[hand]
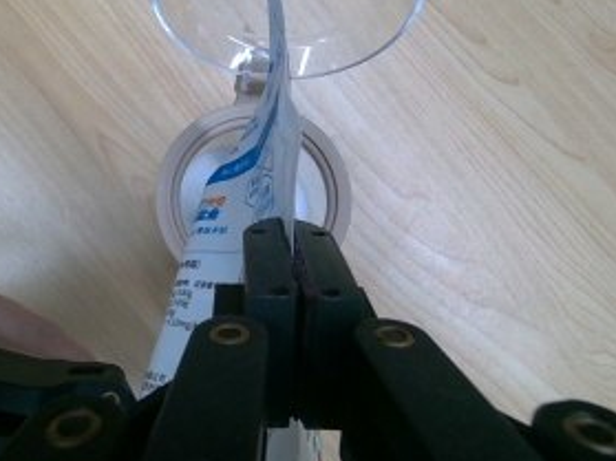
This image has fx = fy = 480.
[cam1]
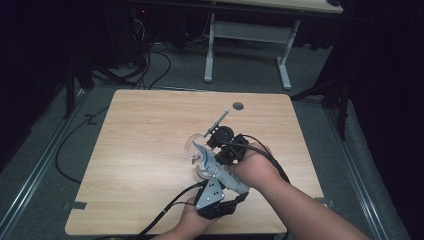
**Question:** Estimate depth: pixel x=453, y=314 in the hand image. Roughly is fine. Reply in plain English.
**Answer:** Estimated at 306 mm.

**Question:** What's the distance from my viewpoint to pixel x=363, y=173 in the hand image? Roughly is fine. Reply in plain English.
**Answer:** Roughly 299 mm from the viewpoint.

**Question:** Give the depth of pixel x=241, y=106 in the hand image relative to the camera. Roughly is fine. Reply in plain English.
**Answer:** About 191 mm from the camera.

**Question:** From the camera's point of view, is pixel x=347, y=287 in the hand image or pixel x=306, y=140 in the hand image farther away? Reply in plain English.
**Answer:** Pixel x=306, y=140 in the hand image is further away.

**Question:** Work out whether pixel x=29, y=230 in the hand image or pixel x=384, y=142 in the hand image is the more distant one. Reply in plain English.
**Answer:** The more distant is pixel x=384, y=142 in the hand image.

